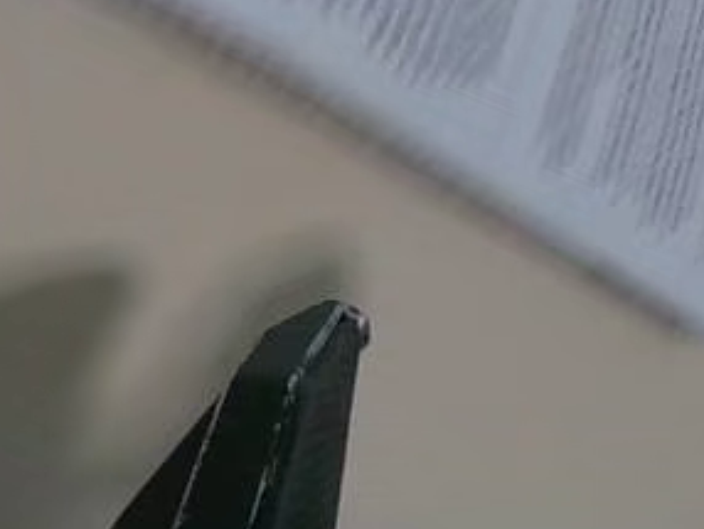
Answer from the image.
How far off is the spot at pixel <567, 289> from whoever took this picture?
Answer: 220 mm.
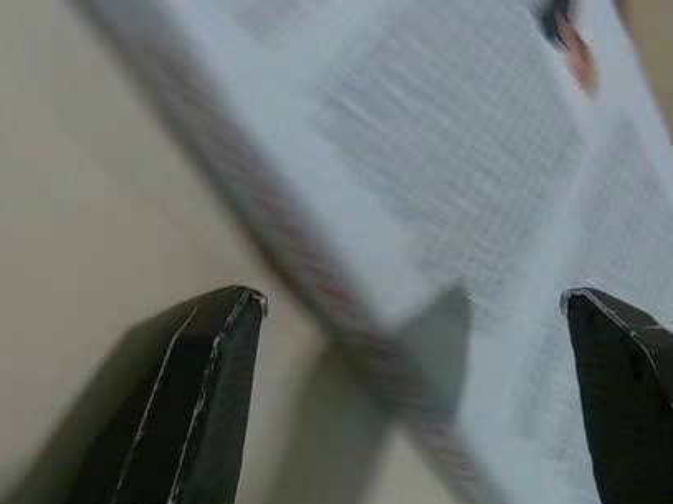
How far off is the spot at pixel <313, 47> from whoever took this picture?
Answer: 107 mm.
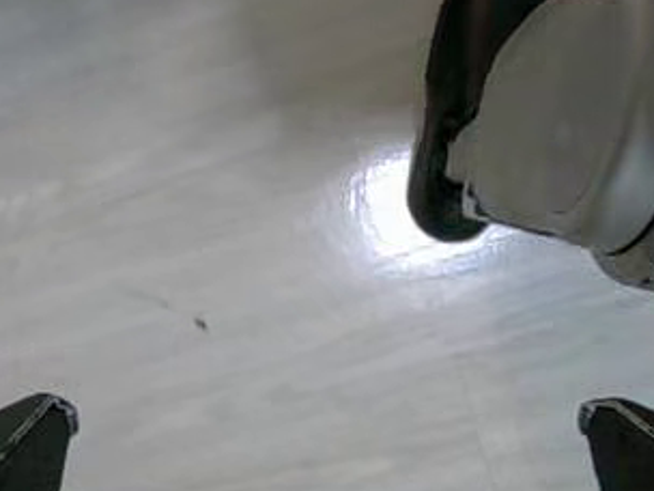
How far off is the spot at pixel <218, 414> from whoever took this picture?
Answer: 599 mm.
